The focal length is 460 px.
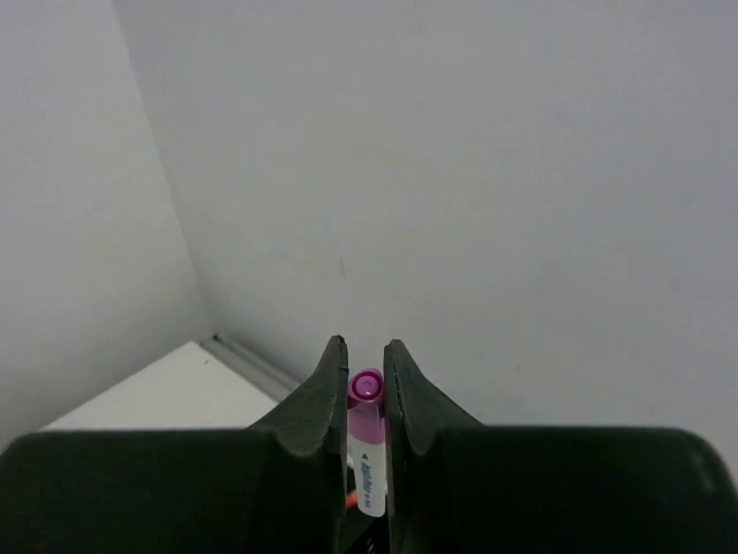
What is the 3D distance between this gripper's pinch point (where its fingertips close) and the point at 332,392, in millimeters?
52

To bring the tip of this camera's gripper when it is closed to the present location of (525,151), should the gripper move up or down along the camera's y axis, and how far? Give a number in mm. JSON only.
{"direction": "up", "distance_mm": 118}

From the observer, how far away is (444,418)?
0.273ft

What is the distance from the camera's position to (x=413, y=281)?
0.46m

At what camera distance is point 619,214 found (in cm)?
30.8

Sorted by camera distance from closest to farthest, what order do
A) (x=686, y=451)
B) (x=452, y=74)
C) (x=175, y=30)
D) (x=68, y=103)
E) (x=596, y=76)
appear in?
(x=686, y=451)
(x=596, y=76)
(x=452, y=74)
(x=175, y=30)
(x=68, y=103)

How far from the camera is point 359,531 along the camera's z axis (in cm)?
34.2

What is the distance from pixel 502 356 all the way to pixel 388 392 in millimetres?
347

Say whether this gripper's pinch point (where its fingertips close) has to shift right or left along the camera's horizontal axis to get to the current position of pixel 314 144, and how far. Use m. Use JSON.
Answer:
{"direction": "left", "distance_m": 0.064}

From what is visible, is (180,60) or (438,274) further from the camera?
(180,60)

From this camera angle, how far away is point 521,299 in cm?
38.7

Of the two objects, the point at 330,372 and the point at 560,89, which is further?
the point at 560,89

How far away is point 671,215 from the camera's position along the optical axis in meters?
0.29

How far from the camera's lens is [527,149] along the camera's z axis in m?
0.33

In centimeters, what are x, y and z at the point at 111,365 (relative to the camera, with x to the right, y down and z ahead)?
(-45.1, 14.0, 76.1)

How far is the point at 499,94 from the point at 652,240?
147 mm

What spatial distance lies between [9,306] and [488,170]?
2.175 ft

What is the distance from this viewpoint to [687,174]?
27.3 centimetres

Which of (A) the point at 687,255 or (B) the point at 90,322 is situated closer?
(A) the point at 687,255

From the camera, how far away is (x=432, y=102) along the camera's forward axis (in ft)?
1.21

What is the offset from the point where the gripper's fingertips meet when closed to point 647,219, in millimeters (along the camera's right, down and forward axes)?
(181, -63, 149)

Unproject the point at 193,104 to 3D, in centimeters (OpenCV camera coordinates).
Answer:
(-24.4, -23.6, 59.6)

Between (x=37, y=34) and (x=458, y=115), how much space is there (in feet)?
1.80

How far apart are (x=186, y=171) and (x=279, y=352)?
1.027 feet

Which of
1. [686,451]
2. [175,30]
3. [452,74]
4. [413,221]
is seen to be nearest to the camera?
[686,451]

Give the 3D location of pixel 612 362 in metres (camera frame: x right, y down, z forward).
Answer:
(0.186, 0.063, 0.356)

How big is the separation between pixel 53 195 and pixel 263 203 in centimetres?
30.3
